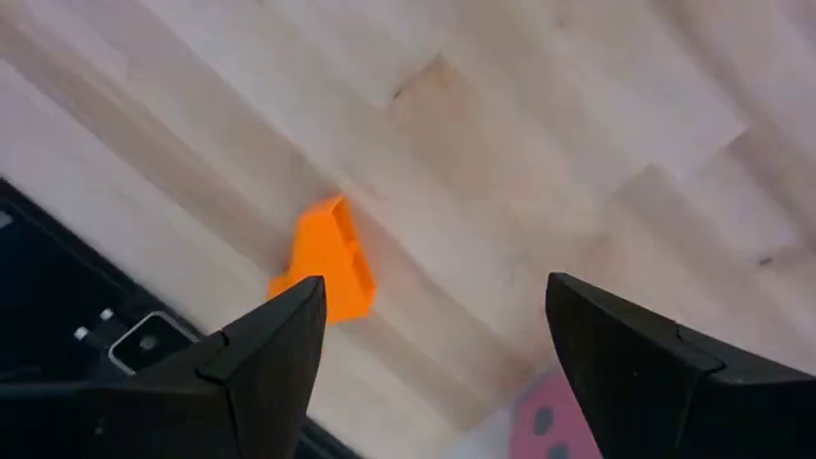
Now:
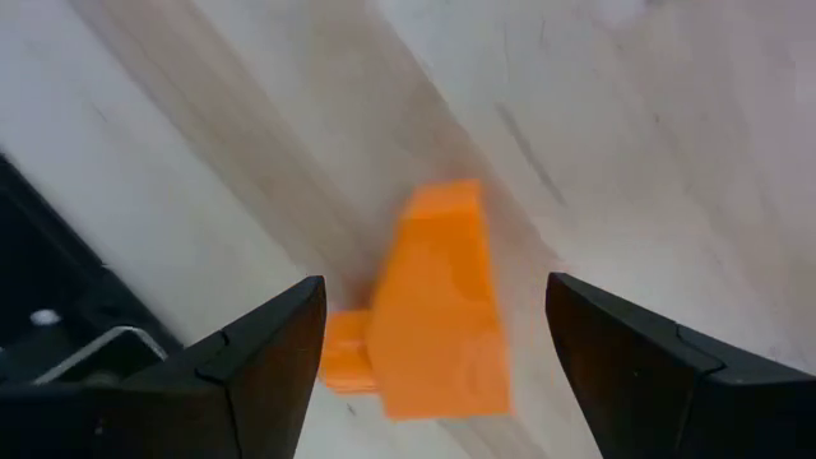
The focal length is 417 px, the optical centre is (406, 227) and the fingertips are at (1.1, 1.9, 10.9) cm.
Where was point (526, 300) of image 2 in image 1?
[374, 253]
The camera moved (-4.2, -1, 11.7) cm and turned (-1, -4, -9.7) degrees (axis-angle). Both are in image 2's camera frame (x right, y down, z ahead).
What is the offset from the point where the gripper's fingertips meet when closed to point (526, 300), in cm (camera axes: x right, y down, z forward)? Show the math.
In image 1: (374, 253)
Lens distortion: small
With the camera's turn undone = (374, 253) rotated by (1, 4, 9.7) degrees = (400, 242)
Parallax in x = 400 - 526 = -126 px
Pixels from centre = 400 - 406 = -6 px
Depth = (focal length * move right - pixels from centre * move ahead) / parallax = (417 * (-4.2) - (-6) * 11.7) / (-126) = (-1751.4 - (-70.2)) / (-126) = -1681.2 / (-126) = 13.3 cm
Right of the camera = (x - centre x) * depth / focal length = (526 - 406) * 13.3 / 417 = 3.8 cm
Down from the camera = (y - centre y) * depth / focal length = (300 - 227) * 13.3 / 417 = 2.3 cm
Offset = (right, down, depth) - fingertips = (3.8, 2.3, 13.3) - (1.1, 1.9, 10.9) = (2.7, 0.4, 2.4) cm
Between the fingers? no
